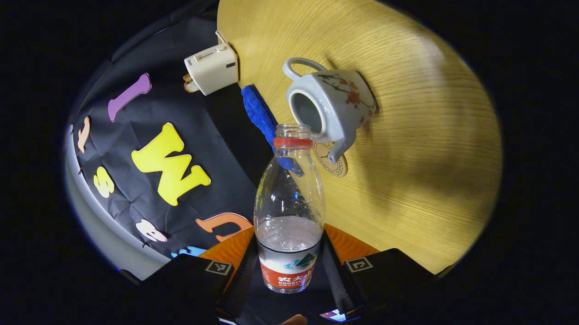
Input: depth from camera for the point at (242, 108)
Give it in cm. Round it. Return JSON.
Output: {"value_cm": 58}
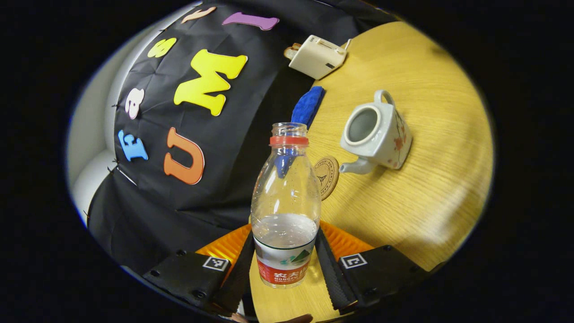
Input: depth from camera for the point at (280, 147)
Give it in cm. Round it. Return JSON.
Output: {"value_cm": 10}
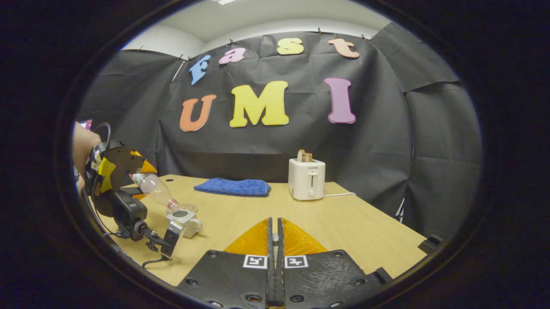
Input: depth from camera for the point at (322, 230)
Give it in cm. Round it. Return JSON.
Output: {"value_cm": 29}
